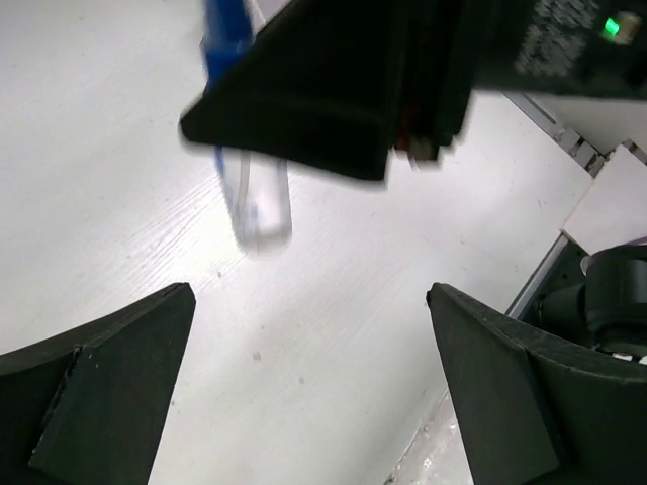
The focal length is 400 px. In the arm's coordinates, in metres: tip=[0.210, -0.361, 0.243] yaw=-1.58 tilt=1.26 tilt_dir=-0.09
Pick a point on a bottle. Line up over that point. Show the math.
Bottle: at (253, 177)
Where the gripper would land: (262, 352)
Offset right in the picture ≈ -0.024 m
Offset up in the picture ≈ 0.061 m
Picture right, in the arm's axes = (cos(yaw), sin(yaw)) = (cos(-1.58), sin(-1.58)) = (-0.009, -1.000)
Picture up, in the arm's axes = (-sin(yaw), cos(yaw)) = (1.000, -0.009)
Move = offset right · picture right + offset up · picture up = -0.024 · (-0.009, -1.000) + 0.061 · (1.000, -0.009) = (0.061, 0.023) m
Goal = tip + move = (0.210, -0.361) + (0.061, 0.023) = (0.271, -0.338) m
Length of the move = √(0.061² + 0.023²) = 0.065 m
Already lined up (within 0.02 m)? 0.065 ≥ 0.02, so no
